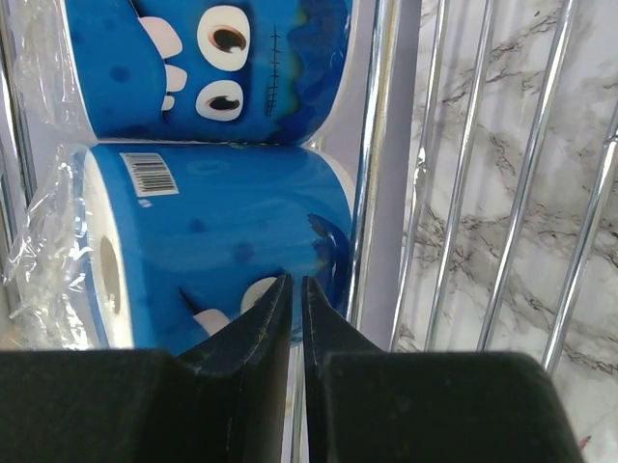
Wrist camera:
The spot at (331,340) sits 3.3 inches from the camera.
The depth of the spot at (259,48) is 5.5 inches.
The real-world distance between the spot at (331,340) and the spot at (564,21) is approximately 11.9 inches.
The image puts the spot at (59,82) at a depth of 5.2 inches.
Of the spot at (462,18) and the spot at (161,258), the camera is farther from the spot at (462,18).
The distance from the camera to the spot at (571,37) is 10.2 inches.
